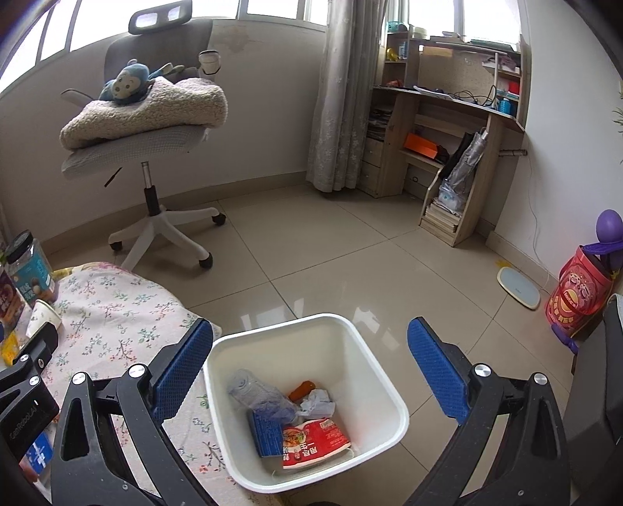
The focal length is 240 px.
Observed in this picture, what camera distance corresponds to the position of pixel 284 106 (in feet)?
4.024

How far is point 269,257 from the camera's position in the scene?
91.7 centimetres

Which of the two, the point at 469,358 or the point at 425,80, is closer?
the point at 469,358

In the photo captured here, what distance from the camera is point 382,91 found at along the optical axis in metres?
1.210

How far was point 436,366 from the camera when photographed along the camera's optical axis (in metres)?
0.077

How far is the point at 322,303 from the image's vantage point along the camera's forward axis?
0.748 metres

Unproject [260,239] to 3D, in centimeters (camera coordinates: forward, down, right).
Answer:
(101.3, -6.5, -21.8)

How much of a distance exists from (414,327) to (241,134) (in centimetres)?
138.1

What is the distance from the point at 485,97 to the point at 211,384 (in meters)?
1.688

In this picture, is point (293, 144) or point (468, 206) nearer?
point (468, 206)

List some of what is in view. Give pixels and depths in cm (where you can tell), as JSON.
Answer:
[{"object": "glossy red packet", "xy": [314, 448], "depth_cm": 35.3}, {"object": "bin", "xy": [386, 393], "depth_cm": 26.9}, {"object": "crumpled clear plastic bottle", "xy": [261, 397]}, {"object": "floor tiles", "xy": [351, 265], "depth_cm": 91.5}]

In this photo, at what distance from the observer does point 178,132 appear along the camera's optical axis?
50.3 centimetres

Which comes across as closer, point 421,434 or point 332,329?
point 332,329

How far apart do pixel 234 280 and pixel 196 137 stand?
0.482 m

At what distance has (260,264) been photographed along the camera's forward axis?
0.879 metres

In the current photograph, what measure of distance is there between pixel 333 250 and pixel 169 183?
37.61 inches

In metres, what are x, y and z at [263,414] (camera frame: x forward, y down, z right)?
(0.354, 0.287, -0.087)

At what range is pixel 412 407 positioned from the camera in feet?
1.537
